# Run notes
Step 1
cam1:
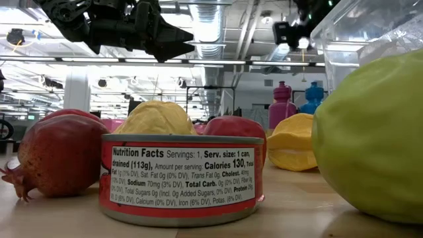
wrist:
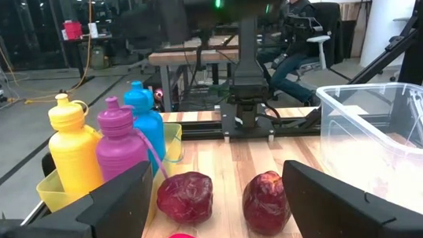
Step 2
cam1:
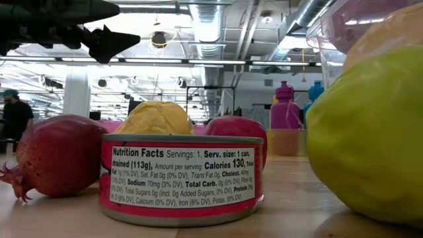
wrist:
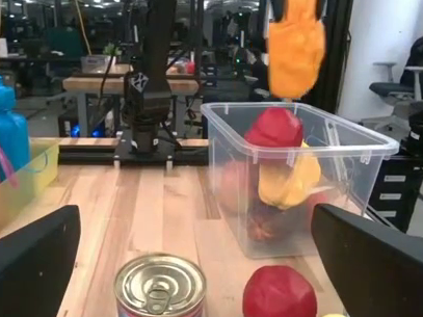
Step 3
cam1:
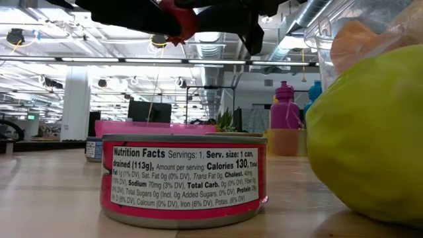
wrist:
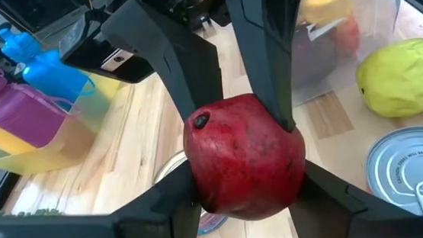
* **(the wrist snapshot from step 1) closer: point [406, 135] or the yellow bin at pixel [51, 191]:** yellow bin at pixel [51, 191]
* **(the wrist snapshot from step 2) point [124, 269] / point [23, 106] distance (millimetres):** 4622
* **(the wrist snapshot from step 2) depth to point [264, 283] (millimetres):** 309
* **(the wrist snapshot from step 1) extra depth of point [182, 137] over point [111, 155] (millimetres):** 303
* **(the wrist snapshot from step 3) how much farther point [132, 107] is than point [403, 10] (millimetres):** 156
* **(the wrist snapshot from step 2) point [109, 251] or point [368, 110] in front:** point [109, 251]
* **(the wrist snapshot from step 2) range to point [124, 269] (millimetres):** 315
